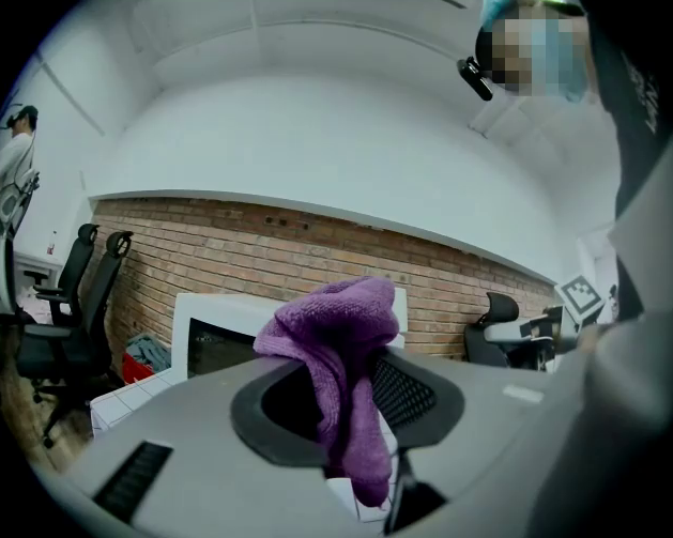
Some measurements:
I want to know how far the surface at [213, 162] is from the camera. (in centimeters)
63.9 centimeters
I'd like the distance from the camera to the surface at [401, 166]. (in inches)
29.1 inches
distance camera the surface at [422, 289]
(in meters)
0.799 meters
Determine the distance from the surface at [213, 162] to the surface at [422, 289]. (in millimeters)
1308 millimeters
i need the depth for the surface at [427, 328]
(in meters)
0.768 meters
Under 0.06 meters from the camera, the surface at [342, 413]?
nope
